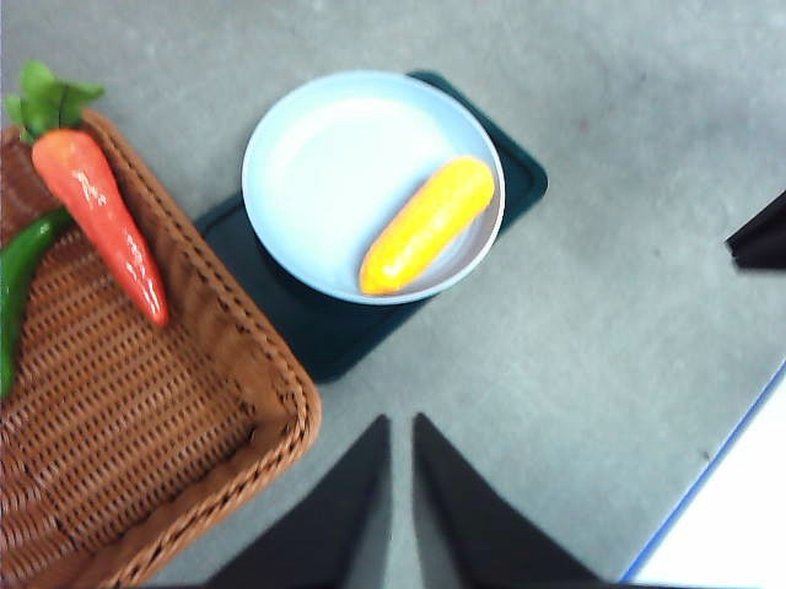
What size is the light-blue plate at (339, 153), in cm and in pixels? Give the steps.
True size ≈ 20.5 cm
Edge pixels: (242, 187), (502, 187)
Size in the image = 502 − 242 = 260 px
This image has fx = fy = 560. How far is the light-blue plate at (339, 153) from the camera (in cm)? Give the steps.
Distance = focal length × true size ÷ size in the image = 560 × 20.5 ÷ 260 = 44.2 cm
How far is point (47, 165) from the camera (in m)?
0.361
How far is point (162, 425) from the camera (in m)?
0.365
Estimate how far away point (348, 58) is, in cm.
51.6
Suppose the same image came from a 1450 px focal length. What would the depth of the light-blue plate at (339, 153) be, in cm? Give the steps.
Distance = focal length × true size ÷ size in the image = 1450 × 20.5 ÷ 260 = 114.3 cm
